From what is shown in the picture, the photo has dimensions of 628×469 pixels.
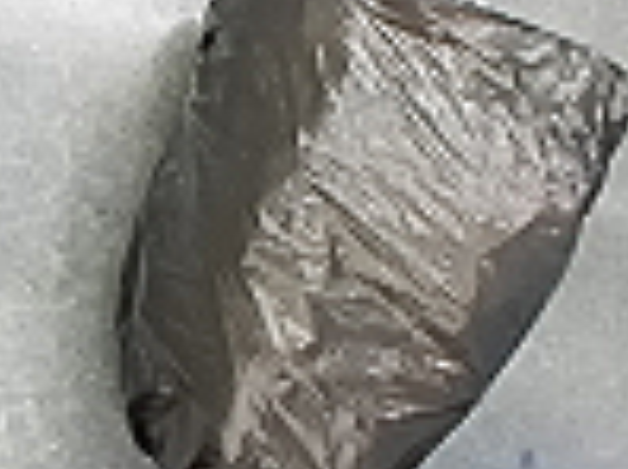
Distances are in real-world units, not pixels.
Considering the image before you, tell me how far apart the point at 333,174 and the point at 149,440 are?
0.641ft

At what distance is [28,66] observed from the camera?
0.396 meters

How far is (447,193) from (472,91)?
4.8 cm

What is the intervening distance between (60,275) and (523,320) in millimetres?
305

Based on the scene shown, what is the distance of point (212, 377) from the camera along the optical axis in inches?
10.95

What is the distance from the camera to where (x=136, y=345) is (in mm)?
328

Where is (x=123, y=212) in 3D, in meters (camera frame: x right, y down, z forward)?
(-0.140, -0.016, 0.423)

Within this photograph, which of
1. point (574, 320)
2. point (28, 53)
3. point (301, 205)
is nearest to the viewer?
point (301, 205)

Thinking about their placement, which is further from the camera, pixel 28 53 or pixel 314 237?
pixel 28 53

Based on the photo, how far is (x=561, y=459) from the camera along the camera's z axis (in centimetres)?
70.3

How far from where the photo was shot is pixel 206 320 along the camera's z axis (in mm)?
278

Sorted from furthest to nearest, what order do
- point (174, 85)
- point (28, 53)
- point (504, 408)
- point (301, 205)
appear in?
point (504, 408)
point (174, 85)
point (28, 53)
point (301, 205)

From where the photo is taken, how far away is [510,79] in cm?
26.9

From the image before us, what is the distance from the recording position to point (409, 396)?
298mm

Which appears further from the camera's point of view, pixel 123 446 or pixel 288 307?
pixel 123 446

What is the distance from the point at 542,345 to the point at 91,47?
1.891ft

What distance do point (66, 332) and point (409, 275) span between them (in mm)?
257

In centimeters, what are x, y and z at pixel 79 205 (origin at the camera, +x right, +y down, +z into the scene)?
(-16.6, -2.0, 40.8)

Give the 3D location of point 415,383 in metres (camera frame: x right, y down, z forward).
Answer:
(0.053, 0.078, 0.298)

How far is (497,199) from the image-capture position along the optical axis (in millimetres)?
275

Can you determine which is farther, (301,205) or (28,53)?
(28,53)

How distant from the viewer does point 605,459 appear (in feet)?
2.476

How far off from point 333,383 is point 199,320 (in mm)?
73
